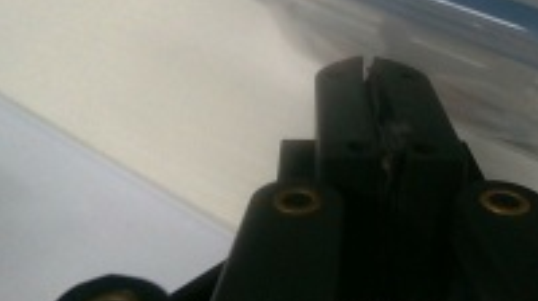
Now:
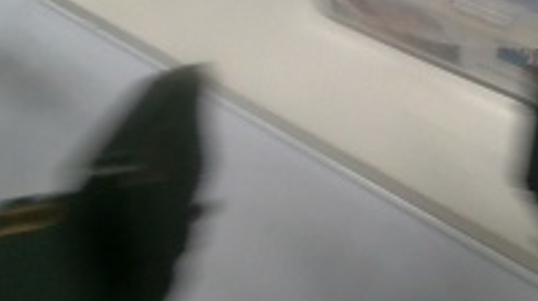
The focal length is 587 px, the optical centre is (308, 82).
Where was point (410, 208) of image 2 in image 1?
out of view
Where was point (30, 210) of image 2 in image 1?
on the gripper
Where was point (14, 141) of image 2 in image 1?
out of view
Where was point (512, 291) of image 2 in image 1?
out of view
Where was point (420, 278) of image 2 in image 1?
out of view
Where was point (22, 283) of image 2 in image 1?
on the gripper
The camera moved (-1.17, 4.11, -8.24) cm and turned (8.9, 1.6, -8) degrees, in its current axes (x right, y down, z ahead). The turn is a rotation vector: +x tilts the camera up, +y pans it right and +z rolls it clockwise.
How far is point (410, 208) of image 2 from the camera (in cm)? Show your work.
In image 1: out of view, so can't triangulate
Estimated depth ≈ 18.7 cm
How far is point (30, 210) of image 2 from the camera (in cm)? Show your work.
In image 1: it moves with the camera, so can't triangulate
Estimated depth ≈ 6.7 cm
